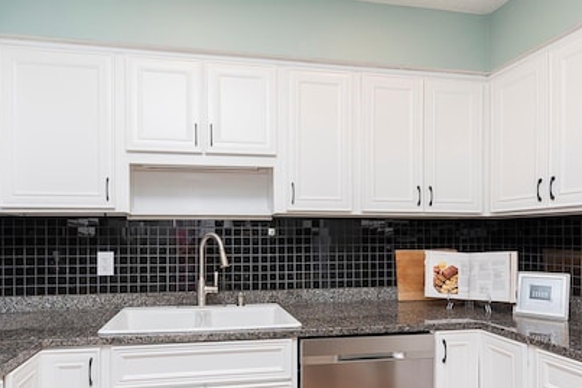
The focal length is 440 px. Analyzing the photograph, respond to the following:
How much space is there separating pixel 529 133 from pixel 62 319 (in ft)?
8.04

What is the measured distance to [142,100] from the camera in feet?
6.90

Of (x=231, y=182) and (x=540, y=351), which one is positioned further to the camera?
(x=231, y=182)

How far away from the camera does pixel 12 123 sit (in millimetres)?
1946

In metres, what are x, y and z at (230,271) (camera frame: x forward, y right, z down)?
(2.43, -0.35, 0.44)

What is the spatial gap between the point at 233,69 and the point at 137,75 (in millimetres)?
464

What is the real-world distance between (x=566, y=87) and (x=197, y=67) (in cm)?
170

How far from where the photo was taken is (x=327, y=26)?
238cm

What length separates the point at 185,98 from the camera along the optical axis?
2154 mm

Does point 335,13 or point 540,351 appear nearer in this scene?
point 540,351

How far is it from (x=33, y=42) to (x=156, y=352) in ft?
4.99

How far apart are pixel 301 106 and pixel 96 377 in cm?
159

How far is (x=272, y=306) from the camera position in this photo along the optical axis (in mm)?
2332

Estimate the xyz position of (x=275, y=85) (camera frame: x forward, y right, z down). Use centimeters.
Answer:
(228, -9, -54)

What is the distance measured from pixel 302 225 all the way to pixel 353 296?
52 cm

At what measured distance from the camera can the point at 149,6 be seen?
215cm

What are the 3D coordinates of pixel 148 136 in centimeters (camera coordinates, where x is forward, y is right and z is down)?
(209, -69, -27)

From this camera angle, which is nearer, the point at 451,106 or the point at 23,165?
the point at 23,165

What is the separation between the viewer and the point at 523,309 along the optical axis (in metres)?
2.21

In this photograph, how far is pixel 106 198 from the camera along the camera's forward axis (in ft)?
6.65

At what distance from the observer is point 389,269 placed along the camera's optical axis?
2680mm
